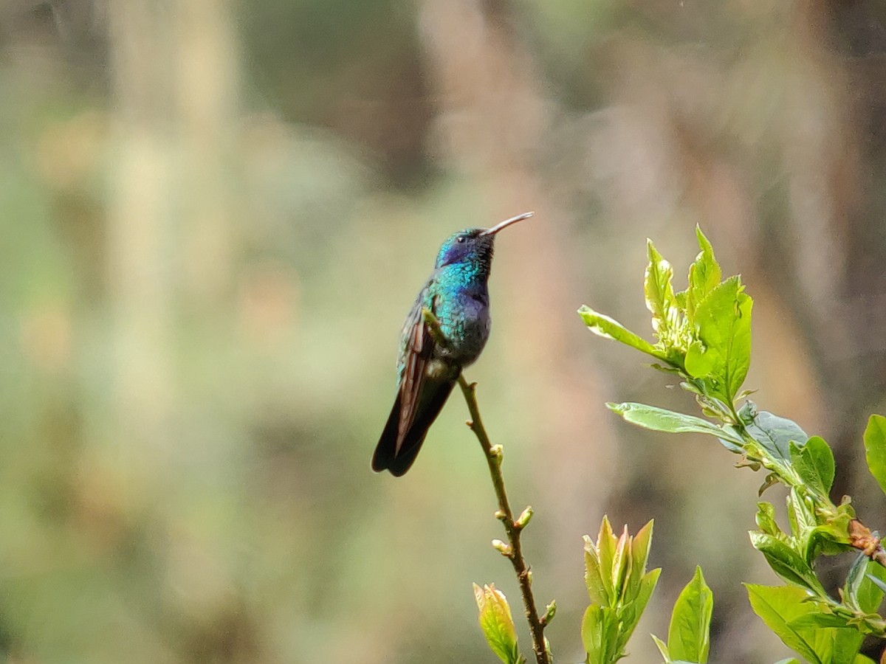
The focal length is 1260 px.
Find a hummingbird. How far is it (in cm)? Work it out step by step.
Location: (435, 353)
Edges: (390, 469), (483, 229)
Size in pixels = sqrt((483 - 390)^2 + (469 - 229)^2) = 257 px
True size: about 10.5 cm
Distance from the camera = focal length * true size / size in pixels = 1260 * 10.5 / 257 = 51.5 cm
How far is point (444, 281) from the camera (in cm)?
54.3
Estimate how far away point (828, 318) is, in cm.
69.3
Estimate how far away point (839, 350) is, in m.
0.691
